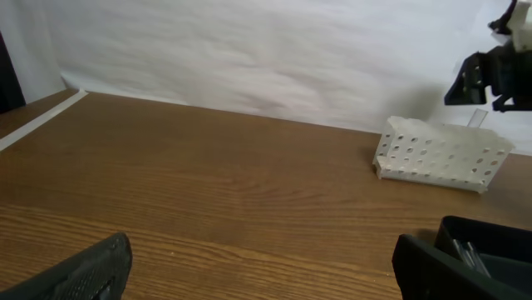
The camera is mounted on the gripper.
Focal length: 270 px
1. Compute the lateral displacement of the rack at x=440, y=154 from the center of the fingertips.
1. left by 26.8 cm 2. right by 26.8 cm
2.
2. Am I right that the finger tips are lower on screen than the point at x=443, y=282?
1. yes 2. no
2.
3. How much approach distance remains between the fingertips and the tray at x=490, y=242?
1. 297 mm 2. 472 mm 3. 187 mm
3.
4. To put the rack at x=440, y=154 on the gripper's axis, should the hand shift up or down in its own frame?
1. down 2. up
1.
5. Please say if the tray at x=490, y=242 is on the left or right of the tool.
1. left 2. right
2.
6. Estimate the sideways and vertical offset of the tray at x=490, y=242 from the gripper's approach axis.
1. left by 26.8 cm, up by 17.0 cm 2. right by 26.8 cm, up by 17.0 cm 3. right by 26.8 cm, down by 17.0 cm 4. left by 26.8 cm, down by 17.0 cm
3.
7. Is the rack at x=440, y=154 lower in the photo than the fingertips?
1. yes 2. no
2.
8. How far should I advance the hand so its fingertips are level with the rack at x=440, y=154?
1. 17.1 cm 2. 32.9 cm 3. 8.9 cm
2.
